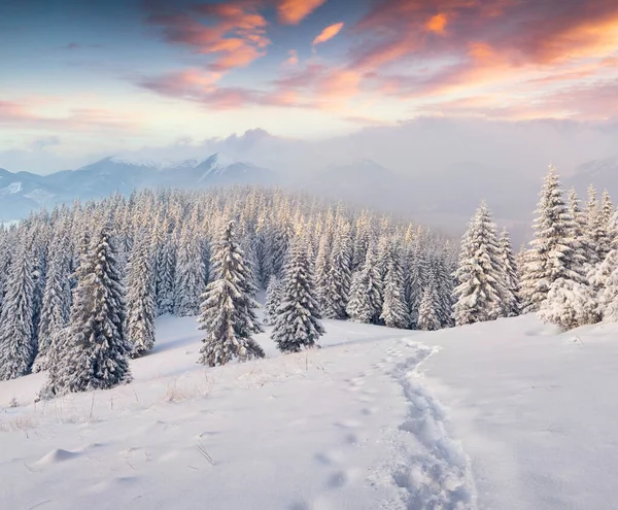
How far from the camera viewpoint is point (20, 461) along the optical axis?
13.7 feet

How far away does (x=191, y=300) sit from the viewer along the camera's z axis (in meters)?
67.0

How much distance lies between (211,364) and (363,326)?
24423 millimetres

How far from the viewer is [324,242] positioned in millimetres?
61875

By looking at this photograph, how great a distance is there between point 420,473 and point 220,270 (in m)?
23.1

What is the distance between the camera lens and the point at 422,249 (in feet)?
216

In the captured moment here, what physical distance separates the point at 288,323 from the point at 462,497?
22.3 m

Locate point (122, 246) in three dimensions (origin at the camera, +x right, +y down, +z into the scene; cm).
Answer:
(-4090, -180, 7856)

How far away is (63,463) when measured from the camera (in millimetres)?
4027

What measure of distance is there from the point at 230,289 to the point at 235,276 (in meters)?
0.94

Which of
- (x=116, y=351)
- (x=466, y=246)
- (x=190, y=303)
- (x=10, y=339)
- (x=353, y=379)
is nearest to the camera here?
(x=353, y=379)

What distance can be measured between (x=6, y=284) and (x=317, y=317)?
5047 centimetres

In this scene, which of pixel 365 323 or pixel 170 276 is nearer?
pixel 365 323

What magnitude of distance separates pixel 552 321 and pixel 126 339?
24.8 meters

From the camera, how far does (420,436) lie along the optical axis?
4.90 m

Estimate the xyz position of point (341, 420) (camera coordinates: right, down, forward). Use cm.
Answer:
(48, 245, 530)

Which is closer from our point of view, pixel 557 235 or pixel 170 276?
pixel 557 235

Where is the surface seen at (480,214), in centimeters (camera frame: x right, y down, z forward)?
(1589, -372, 3328)

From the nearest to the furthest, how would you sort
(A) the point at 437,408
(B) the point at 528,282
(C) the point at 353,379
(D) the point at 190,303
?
(A) the point at 437,408 < (C) the point at 353,379 < (B) the point at 528,282 < (D) the point at 190,303

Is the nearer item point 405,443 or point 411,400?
point 405,443

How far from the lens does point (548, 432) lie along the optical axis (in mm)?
4445

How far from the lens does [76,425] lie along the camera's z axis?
6109mm

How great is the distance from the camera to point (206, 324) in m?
25.1
